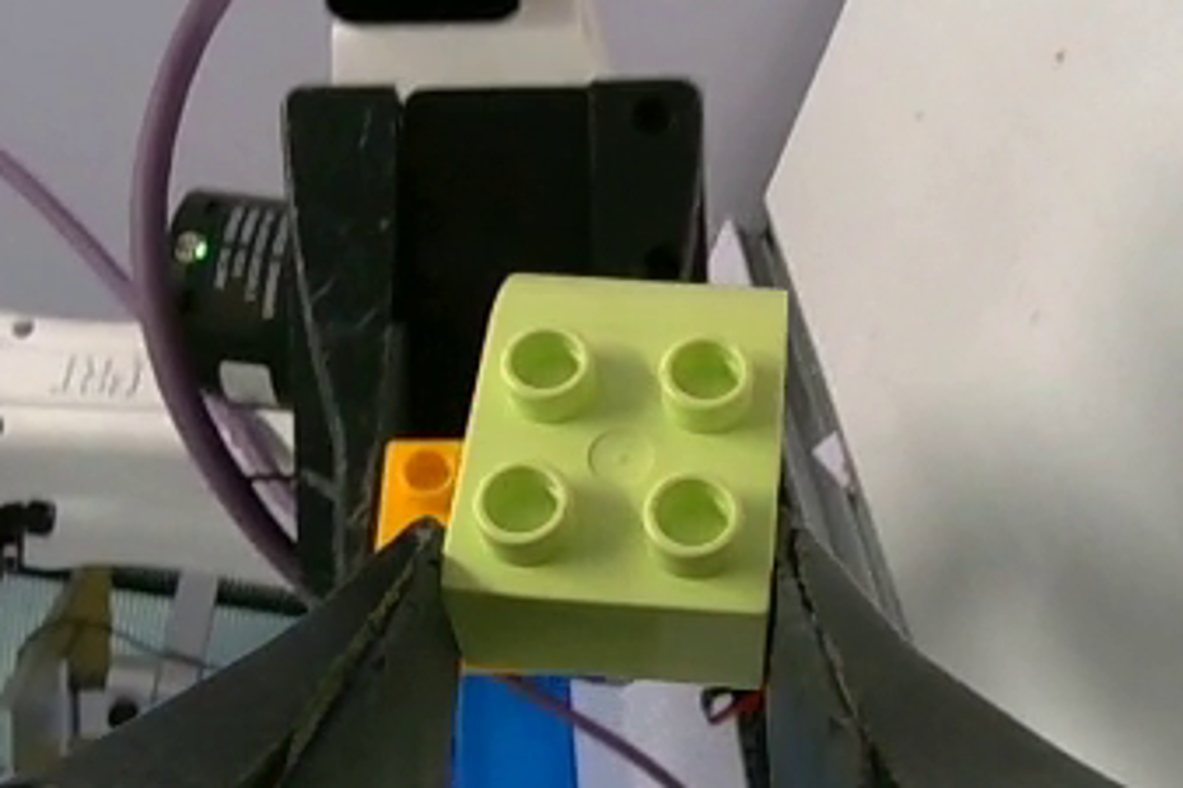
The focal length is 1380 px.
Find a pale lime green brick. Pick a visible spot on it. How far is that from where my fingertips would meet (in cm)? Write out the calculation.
Where the fingertips would meet: pixel (618, 548), depth ~ 14.9 cm
Pale lime green brick: pixel (624, 394), depth ~ 13.8 cm
Ahead = object depth - fingertip depth = 13.8 - 14.9 = -1.1 cm
Right of the fingertips ~ 0.1 cm
Down from the fingertips ~ -1.7 cm
Total distance = sqrt(ahead**2 + right**2 + down**2) = sqrt((-1.1)**2 + 0.1**2 + (-1.7)**2) = 2.0 cm
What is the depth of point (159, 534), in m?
0.522
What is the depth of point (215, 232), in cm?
35.3
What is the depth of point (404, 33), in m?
0.294
